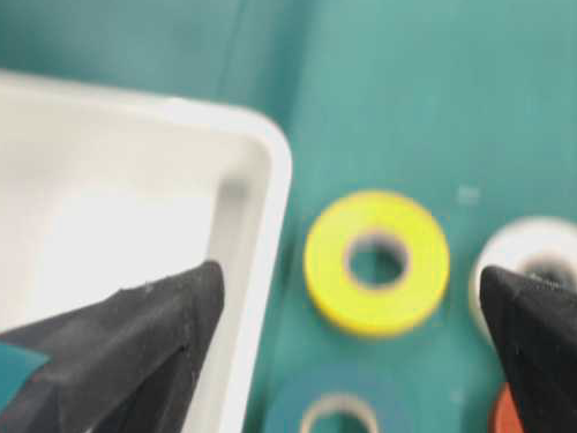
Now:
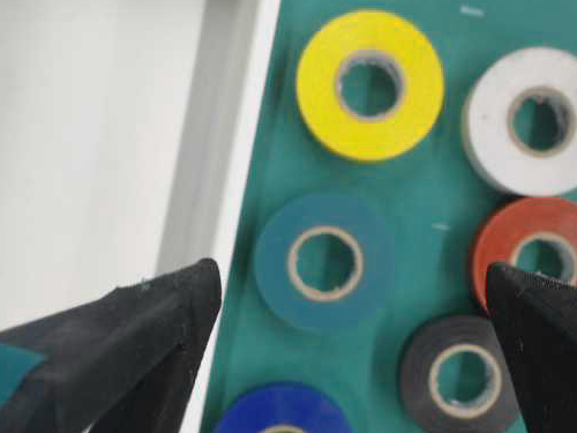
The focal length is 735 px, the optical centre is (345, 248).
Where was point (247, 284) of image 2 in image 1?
out of view
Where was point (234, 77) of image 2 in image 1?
[245, 256]
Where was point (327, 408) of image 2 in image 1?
out of view
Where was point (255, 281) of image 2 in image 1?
out of view
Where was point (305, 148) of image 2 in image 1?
[315, 322]
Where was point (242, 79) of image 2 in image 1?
[253, 254]
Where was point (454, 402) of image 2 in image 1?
out of view
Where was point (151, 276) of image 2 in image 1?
out of view
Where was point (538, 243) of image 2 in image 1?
hidden
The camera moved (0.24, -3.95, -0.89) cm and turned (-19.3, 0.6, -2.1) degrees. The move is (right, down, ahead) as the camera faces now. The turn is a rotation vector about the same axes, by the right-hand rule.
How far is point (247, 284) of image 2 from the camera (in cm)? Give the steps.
Same point in image 1: out of view, so can't triangulate
Depth by eye ≈ 38.9 cm
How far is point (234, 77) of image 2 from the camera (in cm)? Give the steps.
Same point in image 1: (245, 256)
Lens distortion: small
Corrected for the turn = (245, 256) rotated by (19.3, -0.6, 2.1) degrees = (236, -5)
Shift in y = -5 − 77 = -82 px
Pixels from centre = -5 − 248 = -253 px
Depth = (focal length × move down − pixels from centre × move ahead) ÷ shift = (735 × (-3.95) − (-253) × (-0.89)) ÷ (-82) = (-2903.25 − 225.17) ÷ (-82) = -3128.42 ÷ (-82) = 38.2 cm
